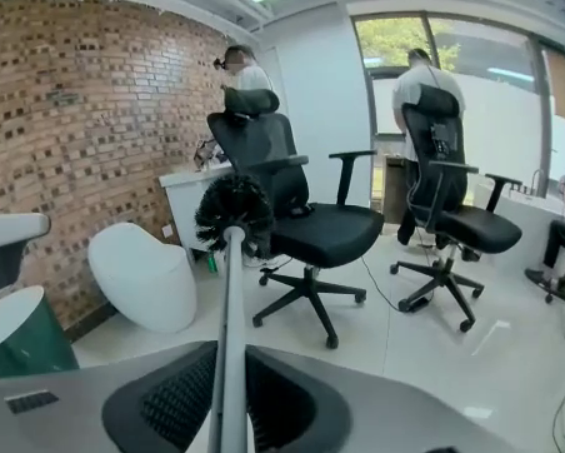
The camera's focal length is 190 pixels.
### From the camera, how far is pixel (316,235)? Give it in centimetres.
around 71.0 centimetres

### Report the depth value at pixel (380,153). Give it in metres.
around 2.483 metres

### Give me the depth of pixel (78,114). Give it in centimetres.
around 66.5 centimetres

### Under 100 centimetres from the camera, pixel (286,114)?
no

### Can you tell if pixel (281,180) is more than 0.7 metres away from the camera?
yes

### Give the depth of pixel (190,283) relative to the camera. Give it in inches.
around 35.4 inches

